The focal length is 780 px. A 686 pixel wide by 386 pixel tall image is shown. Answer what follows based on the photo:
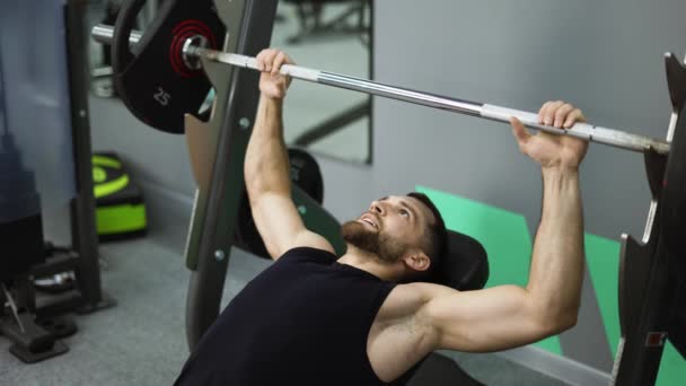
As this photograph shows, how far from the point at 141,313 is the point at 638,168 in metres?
1.76

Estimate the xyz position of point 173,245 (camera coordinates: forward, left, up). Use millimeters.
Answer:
(3424, 747, -231)

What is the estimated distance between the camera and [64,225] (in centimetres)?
360

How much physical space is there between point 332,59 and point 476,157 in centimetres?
400

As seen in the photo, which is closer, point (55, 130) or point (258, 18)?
point (258, 18)

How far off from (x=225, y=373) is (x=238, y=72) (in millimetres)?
847

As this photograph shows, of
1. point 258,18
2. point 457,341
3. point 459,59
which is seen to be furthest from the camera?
point 459,59

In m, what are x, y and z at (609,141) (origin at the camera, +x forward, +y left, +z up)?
(1.26, -0.43, 0.08)

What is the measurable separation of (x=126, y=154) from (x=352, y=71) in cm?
221

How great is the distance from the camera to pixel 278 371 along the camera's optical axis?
147 centimetres

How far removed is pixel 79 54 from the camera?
101 inches

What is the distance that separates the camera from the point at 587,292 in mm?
2303

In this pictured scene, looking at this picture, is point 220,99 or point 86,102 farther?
point 86,102

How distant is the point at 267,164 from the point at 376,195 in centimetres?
93

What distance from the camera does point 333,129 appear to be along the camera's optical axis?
4133 mm

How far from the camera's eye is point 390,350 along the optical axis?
4.77ft

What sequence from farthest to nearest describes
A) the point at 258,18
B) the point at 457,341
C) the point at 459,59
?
the point at 459,59 > the point at 258,18 > the point at 457,341

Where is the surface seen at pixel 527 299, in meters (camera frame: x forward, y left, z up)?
(1.31, -0.31, -0.18)

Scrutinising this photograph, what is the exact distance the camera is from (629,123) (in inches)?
81.6

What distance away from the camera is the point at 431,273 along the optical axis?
1739 mm

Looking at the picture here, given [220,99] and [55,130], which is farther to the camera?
[55,130]

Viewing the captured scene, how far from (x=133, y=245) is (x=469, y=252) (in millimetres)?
2036

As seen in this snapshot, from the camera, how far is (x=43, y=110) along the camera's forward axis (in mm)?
2561
